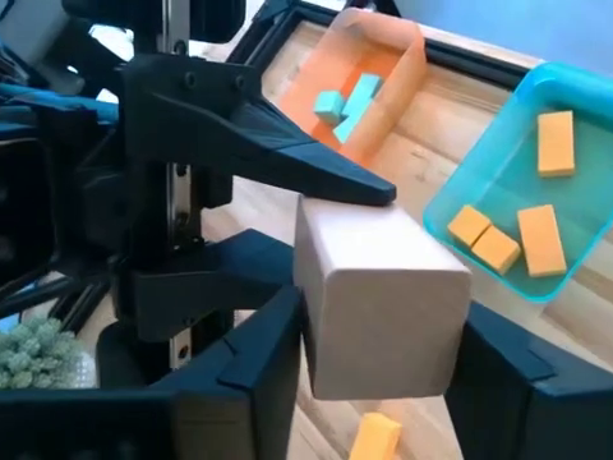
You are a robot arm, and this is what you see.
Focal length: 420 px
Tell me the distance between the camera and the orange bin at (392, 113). Approx. 19.1 inches.
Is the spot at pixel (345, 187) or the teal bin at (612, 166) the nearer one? The spot at pixel (345, 187).
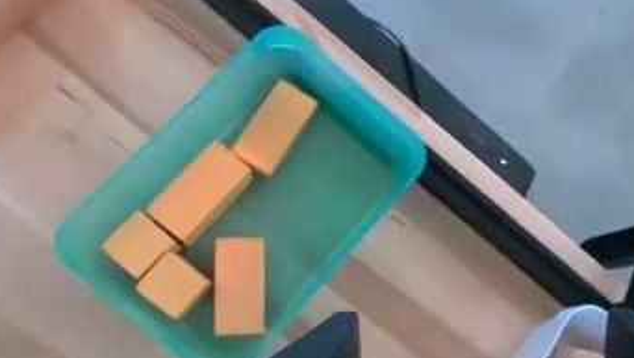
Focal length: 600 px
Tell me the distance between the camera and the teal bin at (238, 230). Approx. 16.4 inches.
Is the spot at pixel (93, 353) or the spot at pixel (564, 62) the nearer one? The spot at pixel (93, 353).
